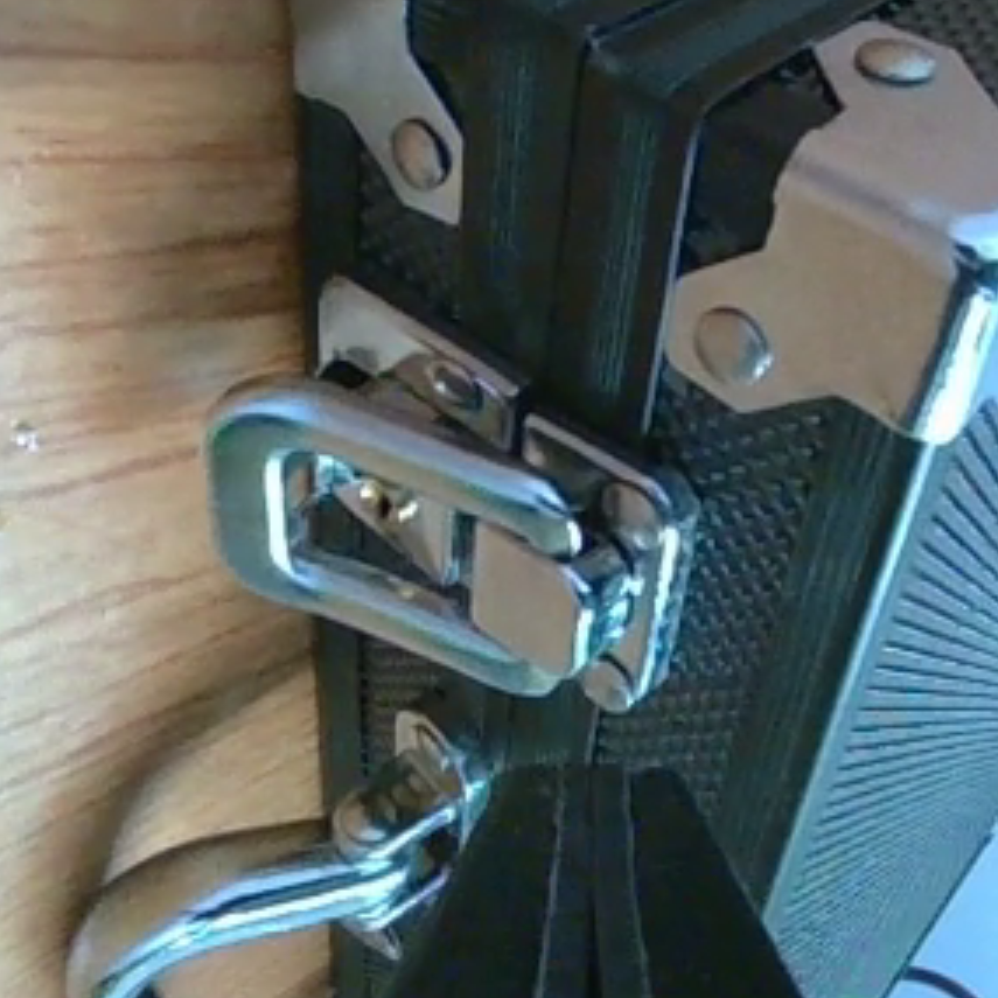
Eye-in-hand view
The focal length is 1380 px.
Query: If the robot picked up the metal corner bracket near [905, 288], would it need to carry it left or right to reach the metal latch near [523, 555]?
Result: left
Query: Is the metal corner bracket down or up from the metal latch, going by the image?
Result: up
